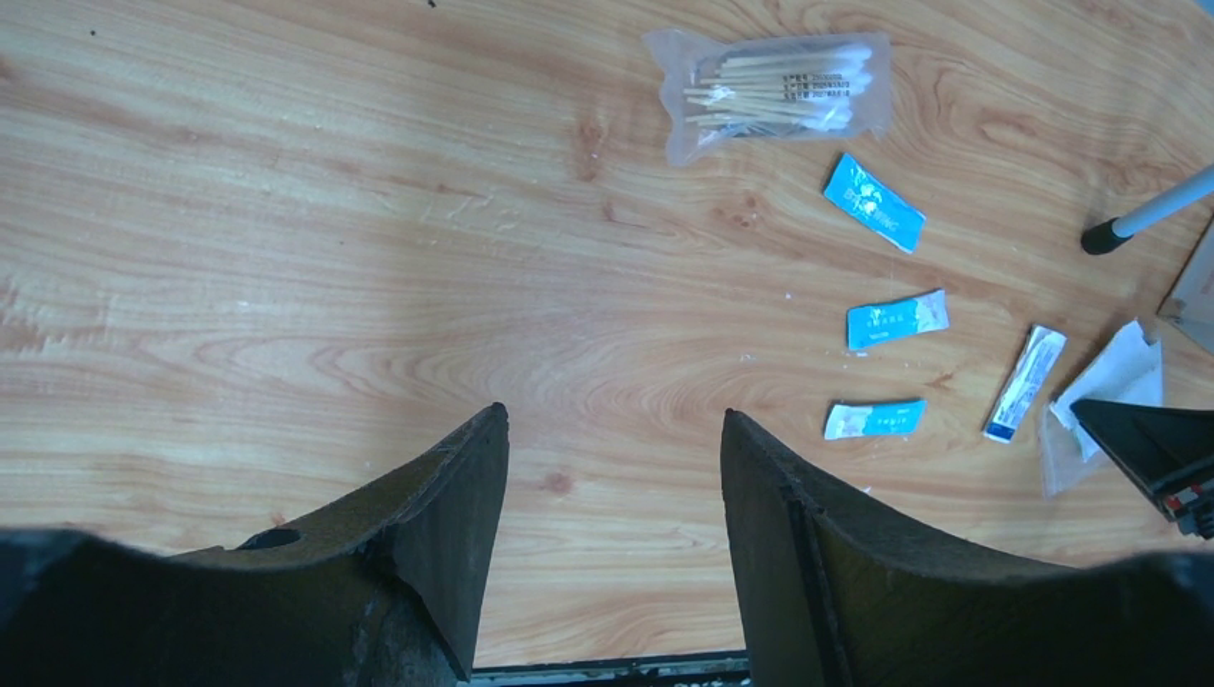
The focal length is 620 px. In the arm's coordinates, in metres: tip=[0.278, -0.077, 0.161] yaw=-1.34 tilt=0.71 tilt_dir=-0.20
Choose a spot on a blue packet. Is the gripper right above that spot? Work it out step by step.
Blue packet: pixel (858, 192)
Spot straight below the gripper: (501, 306)
Offset right in the picture ~ 0.194 m
Offset up in the picture ~ 0.055 m
Picture right, in the arm's axes = (cos(yaw), sin(yaw)) = (cos(-1.34), sin(-1.34)) = (0.229, -0.973)
Picture up, in the arm's axes = (-sin(yaw), cos(yaw)) = (0.973, 0.229)
Move = offset right * picture right + offset up * picture up = 0.194 * (0.229, -0.973) + 0.055 * (0.973, 0.229) = (0.098, -0.176) m
Target = tip + move = (0.278, -0.077) + (0.098, -0.176) = (0.376, -0.253) m
Distance to move = sqrt(0.098**2 + (-0.176)**2) = 0.201 m
Lined up (within 0.02 m)? 0.201 >= 0.02, so no
